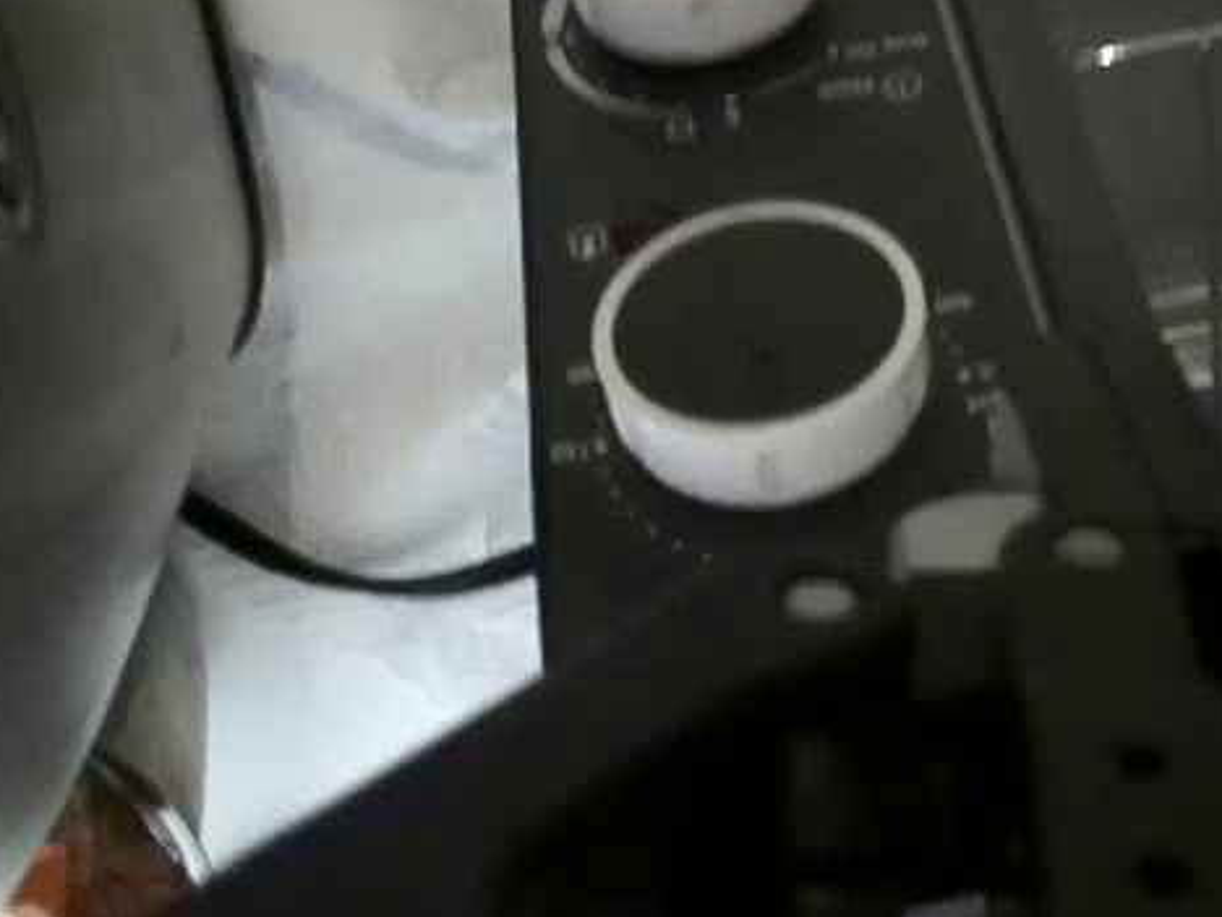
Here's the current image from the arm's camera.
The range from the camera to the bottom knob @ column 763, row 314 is 23.8 centimeters.
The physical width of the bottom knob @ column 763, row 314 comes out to 4.1 centimeters.
